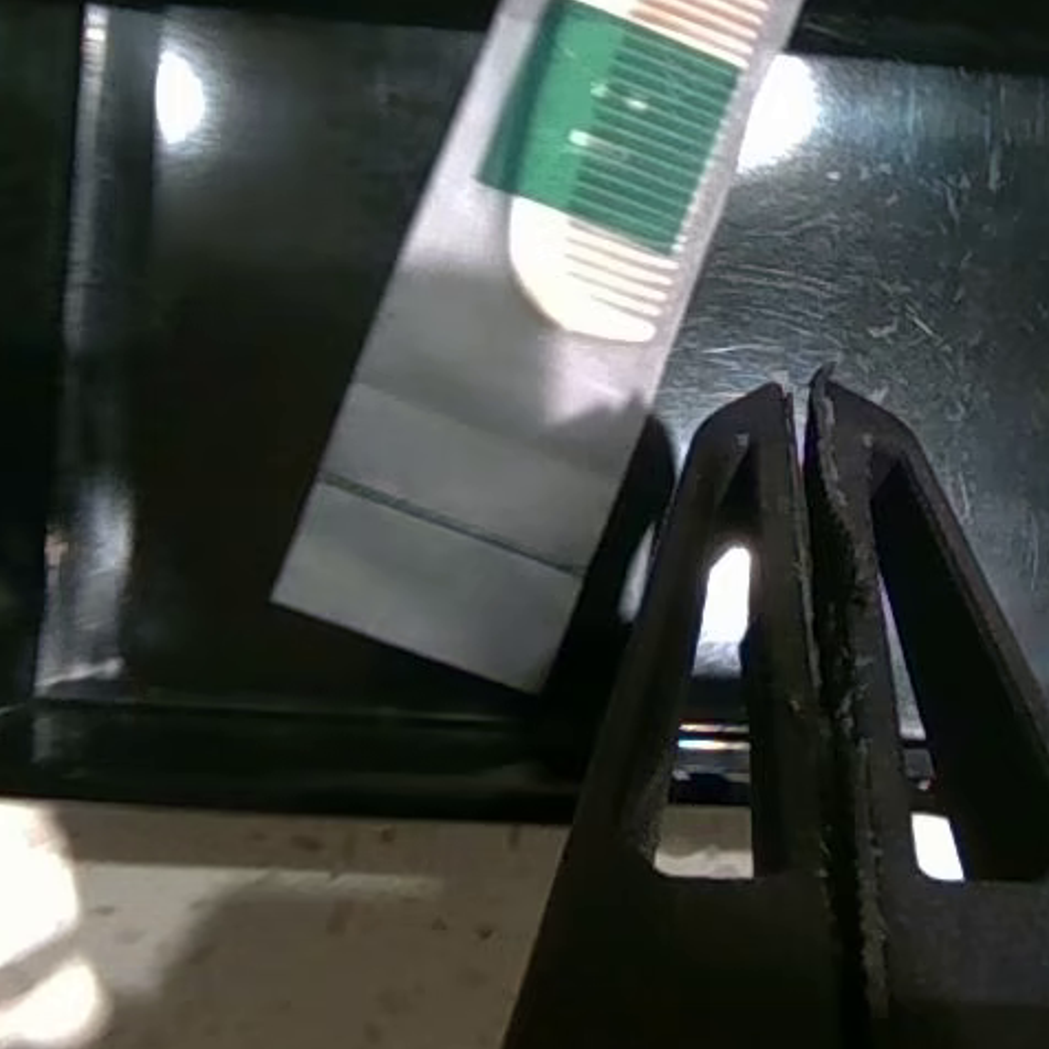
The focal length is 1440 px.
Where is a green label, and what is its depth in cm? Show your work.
Position in the image: (604, 139)
Edges: (516, 85), (708, 162)
Span in pixels = √((708 - 516)² + (162 - 85)²) = 207 px
Physical span ≈ 2.9 cm
Distance = focal length · physical span / span in pixels = 1440 · 2.9 / 207 = 20.2 cm
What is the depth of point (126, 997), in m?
0.204
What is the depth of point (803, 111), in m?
0.207
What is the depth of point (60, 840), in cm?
20.4
